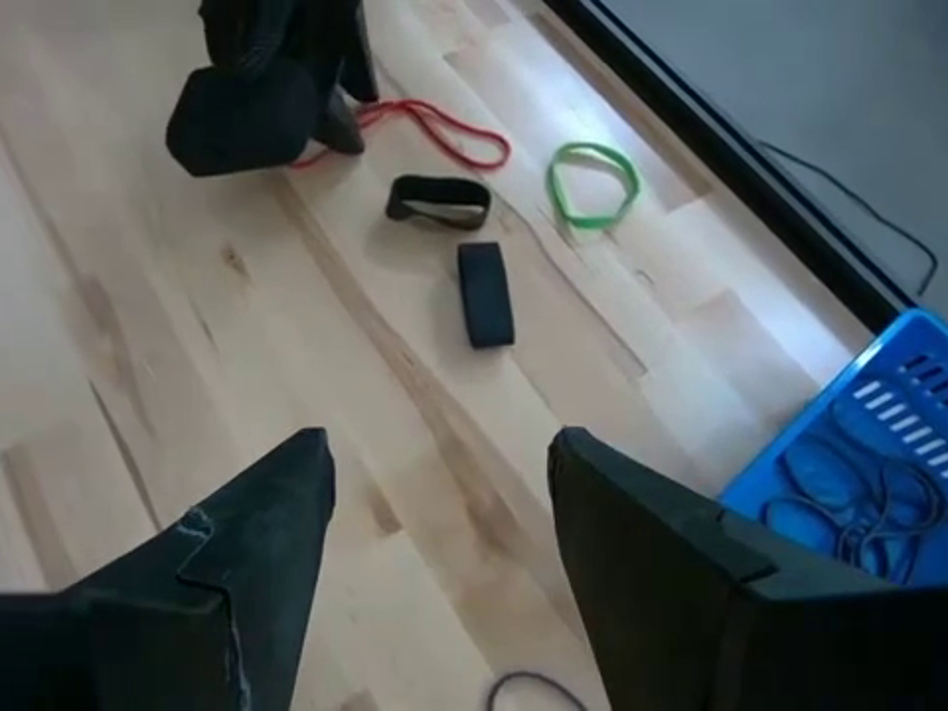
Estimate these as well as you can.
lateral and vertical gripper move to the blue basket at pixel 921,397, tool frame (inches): right by 9.1; down by 2.7
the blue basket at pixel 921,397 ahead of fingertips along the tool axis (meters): 0.169
